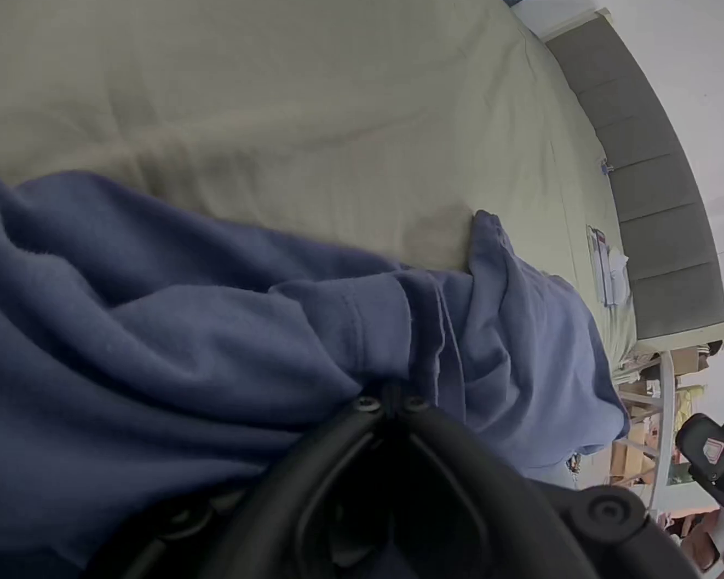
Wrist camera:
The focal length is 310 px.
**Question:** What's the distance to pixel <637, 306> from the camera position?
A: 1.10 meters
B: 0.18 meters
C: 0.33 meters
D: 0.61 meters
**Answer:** D

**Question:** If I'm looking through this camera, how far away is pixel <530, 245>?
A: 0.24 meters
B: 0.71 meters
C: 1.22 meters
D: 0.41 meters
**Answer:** A

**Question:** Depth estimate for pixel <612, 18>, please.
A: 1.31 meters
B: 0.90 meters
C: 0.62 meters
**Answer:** C

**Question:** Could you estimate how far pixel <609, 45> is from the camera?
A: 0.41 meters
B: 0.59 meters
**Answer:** B

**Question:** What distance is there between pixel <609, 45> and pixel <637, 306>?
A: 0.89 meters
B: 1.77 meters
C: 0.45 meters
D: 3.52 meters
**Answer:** A

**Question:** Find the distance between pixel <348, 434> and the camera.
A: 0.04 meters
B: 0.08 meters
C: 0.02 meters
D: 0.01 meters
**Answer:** B

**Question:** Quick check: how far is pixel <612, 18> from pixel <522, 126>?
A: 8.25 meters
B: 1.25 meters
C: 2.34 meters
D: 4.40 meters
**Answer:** B

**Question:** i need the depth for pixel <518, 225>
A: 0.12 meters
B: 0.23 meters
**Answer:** B

